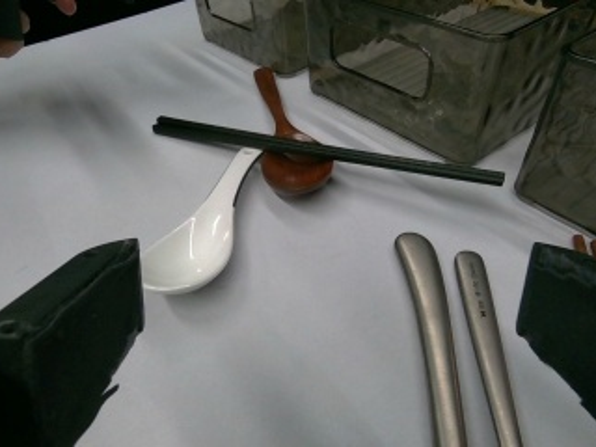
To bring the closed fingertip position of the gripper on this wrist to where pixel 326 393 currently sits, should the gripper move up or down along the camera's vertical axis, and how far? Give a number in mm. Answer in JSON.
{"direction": "down", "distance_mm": 58}

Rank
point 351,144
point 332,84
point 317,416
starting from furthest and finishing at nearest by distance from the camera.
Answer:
point 332,84 → point 351,144 → point 317,416

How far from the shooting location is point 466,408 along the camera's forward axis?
0.146 m

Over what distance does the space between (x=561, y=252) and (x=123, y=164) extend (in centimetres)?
26.7

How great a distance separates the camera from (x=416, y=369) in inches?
6.20

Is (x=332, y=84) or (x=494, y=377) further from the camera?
(x=332, y=84)

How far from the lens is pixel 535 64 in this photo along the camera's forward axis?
0.219 m

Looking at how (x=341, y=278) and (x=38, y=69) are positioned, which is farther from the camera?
(x=38, y=69)

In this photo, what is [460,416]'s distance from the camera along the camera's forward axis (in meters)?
0.141

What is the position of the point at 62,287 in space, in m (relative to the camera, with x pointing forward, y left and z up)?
(0.063, 0.038, -0.010)

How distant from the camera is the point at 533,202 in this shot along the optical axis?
21.2 cm

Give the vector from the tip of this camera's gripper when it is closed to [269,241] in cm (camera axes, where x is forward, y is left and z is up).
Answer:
(10.0, 2.1, -0.3)

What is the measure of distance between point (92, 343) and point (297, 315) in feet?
0.395

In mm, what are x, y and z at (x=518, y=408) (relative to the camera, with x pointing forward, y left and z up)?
(144, -78, -66)

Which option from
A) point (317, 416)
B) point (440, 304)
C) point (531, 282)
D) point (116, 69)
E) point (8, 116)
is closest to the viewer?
point (531, 282)

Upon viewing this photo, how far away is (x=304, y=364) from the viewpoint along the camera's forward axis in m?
0.163

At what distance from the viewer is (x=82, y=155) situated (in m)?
0.291

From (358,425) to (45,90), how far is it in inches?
15.90

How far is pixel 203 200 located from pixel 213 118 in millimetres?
96

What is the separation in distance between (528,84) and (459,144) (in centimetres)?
4.9

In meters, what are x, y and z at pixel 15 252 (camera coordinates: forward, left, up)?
(0.225, 0.161, -0.016)

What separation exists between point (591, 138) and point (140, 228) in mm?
225

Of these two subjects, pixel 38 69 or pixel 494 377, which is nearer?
pixel 494 377

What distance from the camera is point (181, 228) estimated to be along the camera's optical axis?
0.208 metres

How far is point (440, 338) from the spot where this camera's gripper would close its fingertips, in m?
0.081

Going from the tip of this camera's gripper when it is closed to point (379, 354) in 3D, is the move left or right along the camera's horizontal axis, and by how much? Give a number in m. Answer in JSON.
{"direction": "right", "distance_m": 0.026}

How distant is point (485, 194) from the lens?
0.731ft
